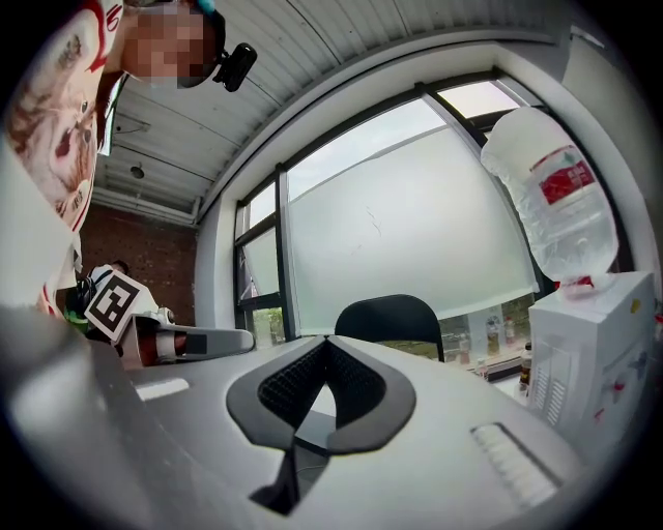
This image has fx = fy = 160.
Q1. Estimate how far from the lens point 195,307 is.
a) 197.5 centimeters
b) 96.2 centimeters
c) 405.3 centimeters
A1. a)

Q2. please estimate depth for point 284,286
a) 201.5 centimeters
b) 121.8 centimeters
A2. b)

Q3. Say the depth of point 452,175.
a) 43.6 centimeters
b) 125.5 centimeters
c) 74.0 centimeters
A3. c)

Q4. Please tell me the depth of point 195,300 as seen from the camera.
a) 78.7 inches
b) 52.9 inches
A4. a)

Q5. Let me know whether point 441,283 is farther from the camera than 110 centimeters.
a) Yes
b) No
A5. b)

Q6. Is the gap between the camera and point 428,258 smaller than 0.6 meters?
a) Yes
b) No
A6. b)

